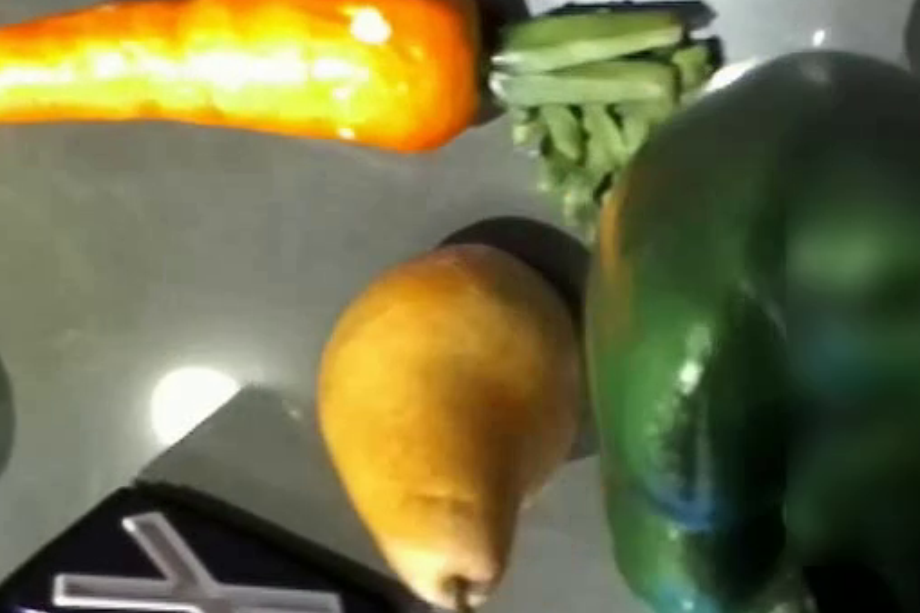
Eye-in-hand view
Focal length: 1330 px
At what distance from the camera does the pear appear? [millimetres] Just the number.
293
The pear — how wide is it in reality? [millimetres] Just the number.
59
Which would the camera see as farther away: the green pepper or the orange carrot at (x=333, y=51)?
orange carrot
